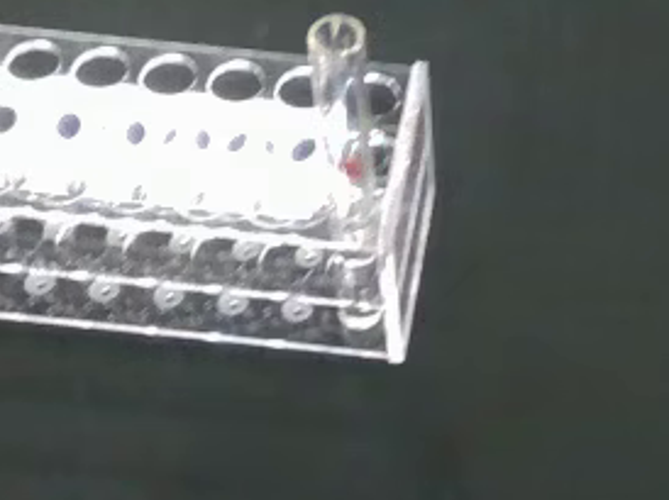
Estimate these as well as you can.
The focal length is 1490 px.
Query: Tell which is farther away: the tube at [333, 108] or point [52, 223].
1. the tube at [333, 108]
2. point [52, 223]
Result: 2
